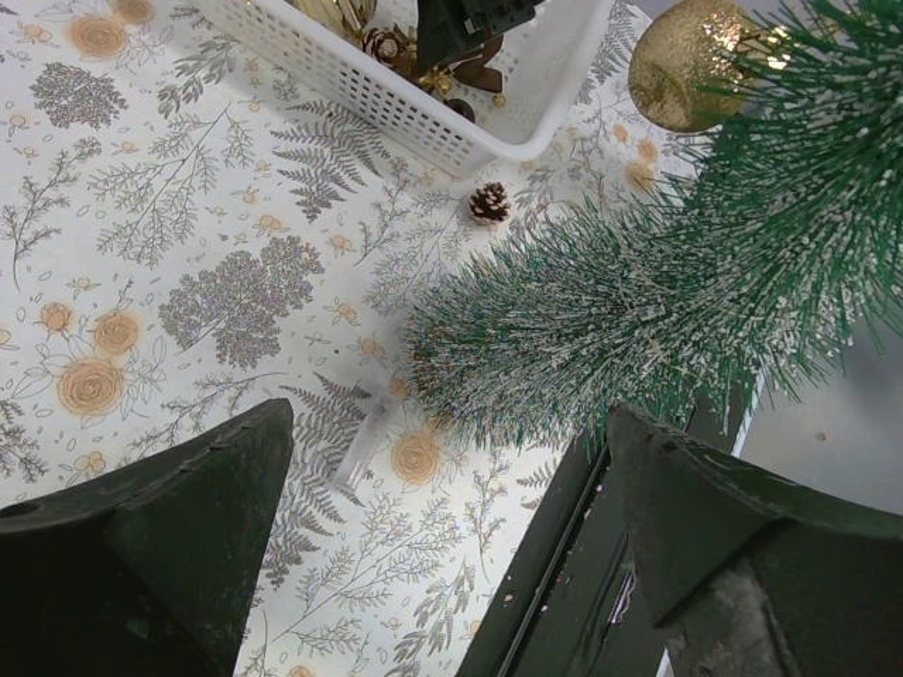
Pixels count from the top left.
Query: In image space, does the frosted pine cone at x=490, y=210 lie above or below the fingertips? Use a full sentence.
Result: The frosted pine cone at x=490, y=210 appears above the fingertips in the image.
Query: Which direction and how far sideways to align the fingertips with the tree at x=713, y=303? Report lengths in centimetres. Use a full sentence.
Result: The arm's lateral step to align the jaws with the tree at x=713, y=303 is 8.4 centimetres right.
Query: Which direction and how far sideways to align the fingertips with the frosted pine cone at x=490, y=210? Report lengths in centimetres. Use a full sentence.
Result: The arm's lateral step to align the jaws with the frosted pine cone at x=490, y=210 is 3.3 centimetres right.
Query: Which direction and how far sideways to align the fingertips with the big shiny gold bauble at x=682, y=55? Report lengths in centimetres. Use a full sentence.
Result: The arm's lateral step to align the jaws with the big shiny gold bauble at x=682, y=55 is 6.7 centimetres right.
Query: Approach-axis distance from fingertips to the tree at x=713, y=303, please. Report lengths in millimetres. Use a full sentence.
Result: The axial distance from the jaws to the tree at x=713, y=303 is 41 millimetres.
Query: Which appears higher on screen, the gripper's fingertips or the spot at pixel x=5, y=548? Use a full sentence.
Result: In the picture, the gripper's fingertips appear higher than the spot at pixel x=5, y=548.
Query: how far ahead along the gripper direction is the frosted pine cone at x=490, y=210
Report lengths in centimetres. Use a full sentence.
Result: Along where the gripper points, the separation between its tips and the frosted pine cone at x=490, y=210 is 33.5 centimetres.
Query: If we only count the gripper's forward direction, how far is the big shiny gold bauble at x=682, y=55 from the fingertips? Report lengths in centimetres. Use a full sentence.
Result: The gripper's remaining advance to be level with the big shiny gold bauble at x=682, y=55 is 8.3 centimetres.
